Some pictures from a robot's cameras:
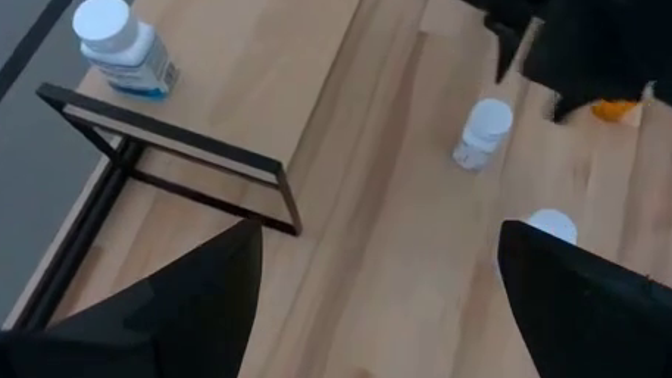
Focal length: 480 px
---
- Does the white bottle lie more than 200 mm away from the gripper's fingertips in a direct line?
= yes
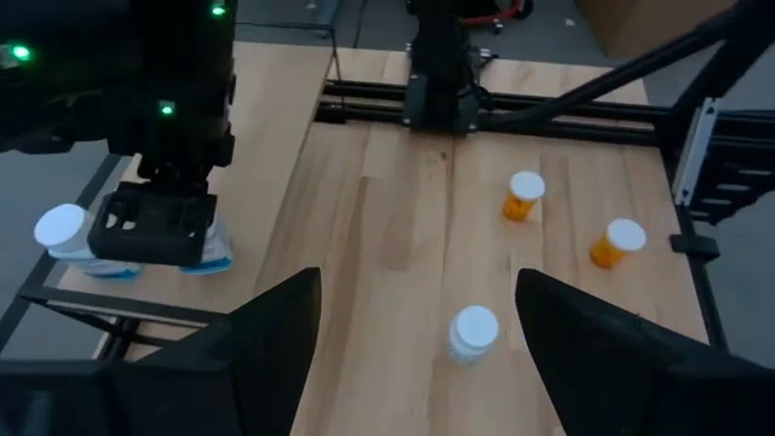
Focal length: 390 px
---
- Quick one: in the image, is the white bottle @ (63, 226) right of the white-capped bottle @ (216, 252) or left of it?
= left
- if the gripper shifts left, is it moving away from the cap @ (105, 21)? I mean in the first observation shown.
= no
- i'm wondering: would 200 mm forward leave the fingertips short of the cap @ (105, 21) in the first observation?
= yes
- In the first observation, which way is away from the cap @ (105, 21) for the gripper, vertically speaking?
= down
